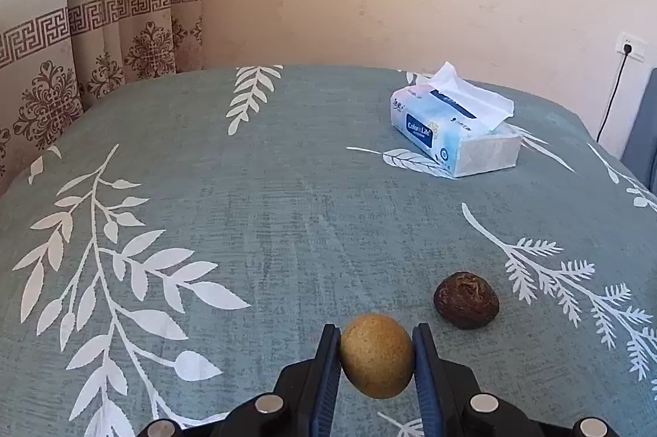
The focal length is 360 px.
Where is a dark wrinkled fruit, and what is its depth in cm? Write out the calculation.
Location: (466, 299)
Endpoints: (444, 279), (488, 324)
Span in the image = √((488 - 444)² + (324 - 279)²) = 63 px
Physical span ≈ 3.9 cm
Depth = focal length × physical span / span in the image = 360 × 3.9 / 63 = 22.3 cm
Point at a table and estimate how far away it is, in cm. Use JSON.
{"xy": [144, 183], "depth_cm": 27.8}
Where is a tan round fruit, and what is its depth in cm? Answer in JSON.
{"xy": [376, 355], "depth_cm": 10.7}
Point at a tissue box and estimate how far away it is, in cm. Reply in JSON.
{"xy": [453, 130], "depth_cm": 32.0}
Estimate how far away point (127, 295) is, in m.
0.198
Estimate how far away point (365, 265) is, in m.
0.247
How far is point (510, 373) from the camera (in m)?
0.195
